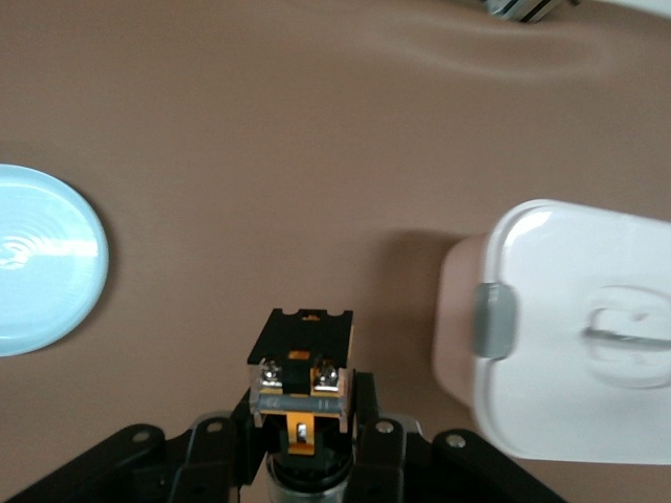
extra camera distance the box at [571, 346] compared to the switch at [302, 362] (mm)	256
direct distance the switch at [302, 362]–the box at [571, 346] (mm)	345
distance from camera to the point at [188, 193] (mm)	447
